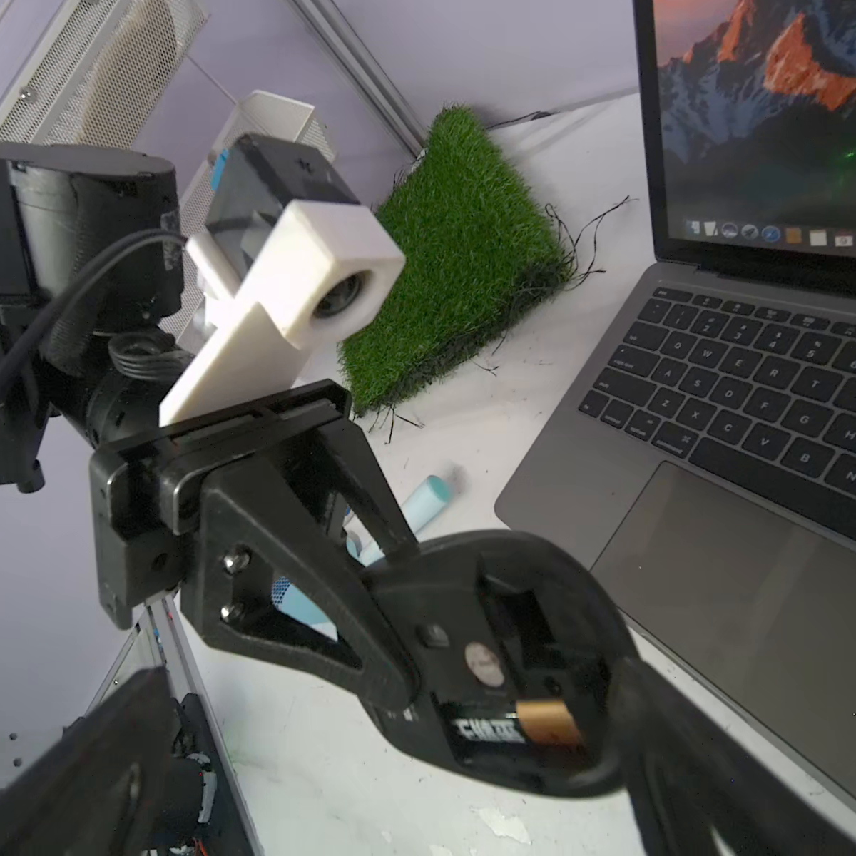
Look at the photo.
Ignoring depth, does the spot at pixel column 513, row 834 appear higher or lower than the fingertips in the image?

Lower

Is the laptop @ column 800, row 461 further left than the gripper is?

No

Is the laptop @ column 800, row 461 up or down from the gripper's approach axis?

Down

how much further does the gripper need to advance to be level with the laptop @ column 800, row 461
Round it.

About 0.15 m

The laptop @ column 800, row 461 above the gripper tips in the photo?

Yes

